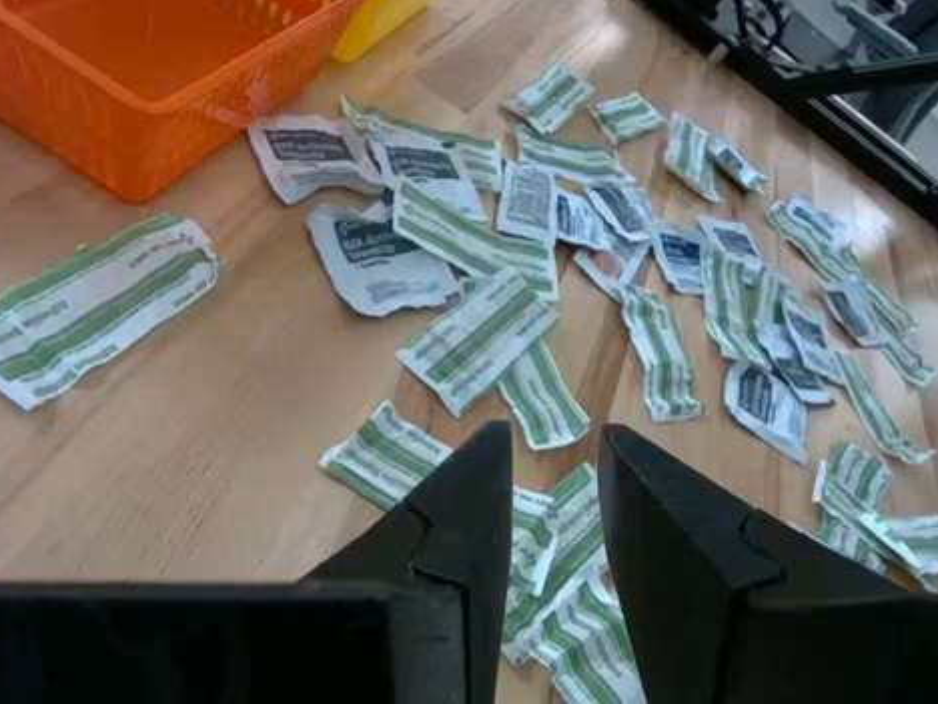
**To spot the green-striped adhesive bandage packet at (x=31, y=339) near the beginning of an edge-to-edge sweep of the photo, should the sweep begin at the left or right edge?**
left

**Which direction, left or right, do you sweep the green-striped adhesive bandage packet at (x=31, y=339) to get it closer to the gripper, as the camera sees it?**
right

